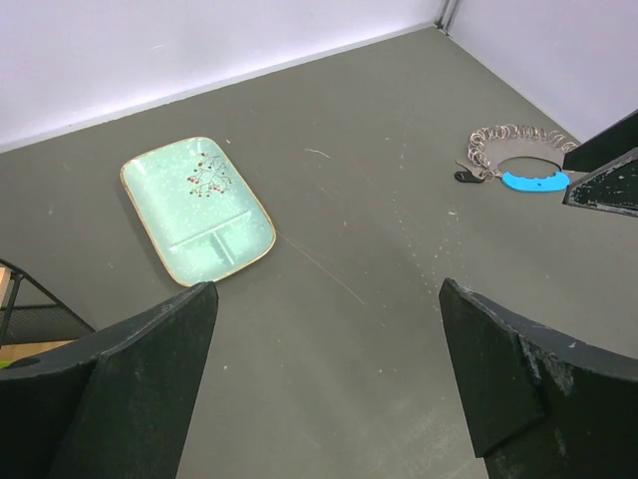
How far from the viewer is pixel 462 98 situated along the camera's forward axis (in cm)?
71.2

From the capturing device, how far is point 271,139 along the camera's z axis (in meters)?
0.602

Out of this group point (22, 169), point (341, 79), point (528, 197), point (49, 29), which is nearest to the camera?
point (49, 29)

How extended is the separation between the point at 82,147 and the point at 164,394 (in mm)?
569

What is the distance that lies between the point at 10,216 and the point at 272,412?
405 millimetres

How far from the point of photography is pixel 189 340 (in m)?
0.121

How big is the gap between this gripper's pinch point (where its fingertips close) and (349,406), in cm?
30.4

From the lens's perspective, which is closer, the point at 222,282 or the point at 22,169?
the point at 222,282

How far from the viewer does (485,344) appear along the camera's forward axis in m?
0.106

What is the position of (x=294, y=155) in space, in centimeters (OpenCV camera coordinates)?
(-4.5, -12.8, 58.9)

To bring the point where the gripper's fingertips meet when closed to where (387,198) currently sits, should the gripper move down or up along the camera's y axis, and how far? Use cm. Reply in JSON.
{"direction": "up", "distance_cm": 8.0}

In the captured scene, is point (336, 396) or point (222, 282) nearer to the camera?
point (336, 396)

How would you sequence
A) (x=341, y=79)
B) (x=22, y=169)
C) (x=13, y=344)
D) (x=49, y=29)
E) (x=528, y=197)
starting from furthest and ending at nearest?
(x=341, y=79) → (x=528, y=197) → (x=22, y=169) → (x=49, y=29) → (x=13, y=344)

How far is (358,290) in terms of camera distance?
0.481m

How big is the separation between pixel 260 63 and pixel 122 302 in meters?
0.475

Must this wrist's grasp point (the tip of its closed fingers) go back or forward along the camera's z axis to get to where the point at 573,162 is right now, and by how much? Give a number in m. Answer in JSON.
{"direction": "forward", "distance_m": 0.145}

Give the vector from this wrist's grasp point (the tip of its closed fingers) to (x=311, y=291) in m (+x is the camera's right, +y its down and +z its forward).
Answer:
(-0.016, 0.043, 0.325)

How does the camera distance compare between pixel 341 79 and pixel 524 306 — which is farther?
pixel 341 79

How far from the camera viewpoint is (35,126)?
55.4cm

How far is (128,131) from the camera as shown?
57.7cm

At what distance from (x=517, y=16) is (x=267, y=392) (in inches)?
31.68

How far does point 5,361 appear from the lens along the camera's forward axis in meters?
0.376

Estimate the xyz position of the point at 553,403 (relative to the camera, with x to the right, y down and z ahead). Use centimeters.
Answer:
(4.4, 3.1, 7.4)

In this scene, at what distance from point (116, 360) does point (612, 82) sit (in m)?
0.832

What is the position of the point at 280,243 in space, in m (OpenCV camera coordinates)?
(-0.056, 0.005, 0.504)

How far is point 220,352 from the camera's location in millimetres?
423

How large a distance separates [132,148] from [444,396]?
1.736ft
